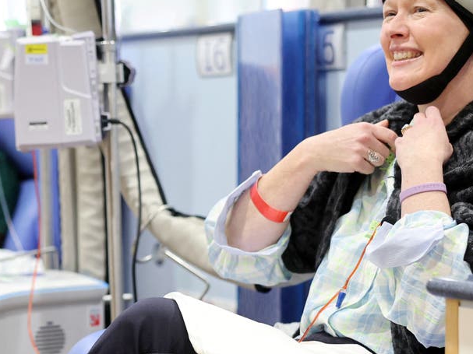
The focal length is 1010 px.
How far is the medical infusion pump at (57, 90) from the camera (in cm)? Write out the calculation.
Opposite edges: (57, 35), (57, 148)
Actual size ~ 28.3 cm
Size in the image = 148 - 35 = 113 px
Depth = focal length * actual size / size in the image = 1010 * 28.3 / 113 = 252.9 cm
